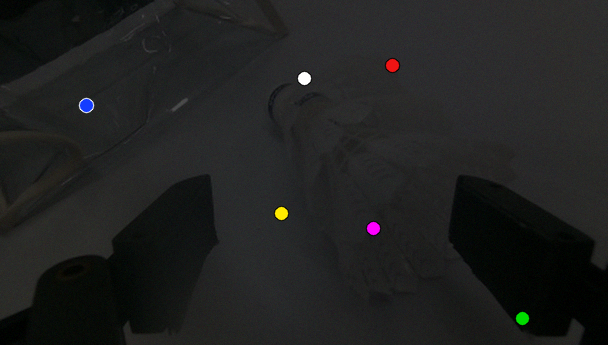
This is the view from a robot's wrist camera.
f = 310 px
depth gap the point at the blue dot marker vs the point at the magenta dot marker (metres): 0.14
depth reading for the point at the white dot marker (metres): 0.22
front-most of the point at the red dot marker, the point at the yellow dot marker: point at the yellow dot marker
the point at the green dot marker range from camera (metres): 0.07
